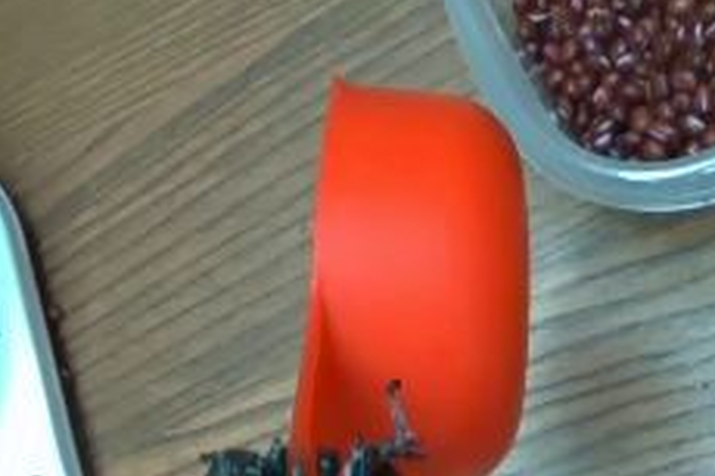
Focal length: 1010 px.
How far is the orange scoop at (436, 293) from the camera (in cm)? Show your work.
Actual span ≈ 2.8 cm
Opposite edges: (310, 280), (527, 304)
Apparent span = sqrt((527 - 310)^2 + (304 - 280)^2) = 218 px
Distance = focal length * actual span / apparent span = 1010 * 2.8 / 218 = 13.0 cm
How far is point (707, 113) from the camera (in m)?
0.262
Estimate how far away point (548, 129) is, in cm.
24.7
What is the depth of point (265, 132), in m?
0.363
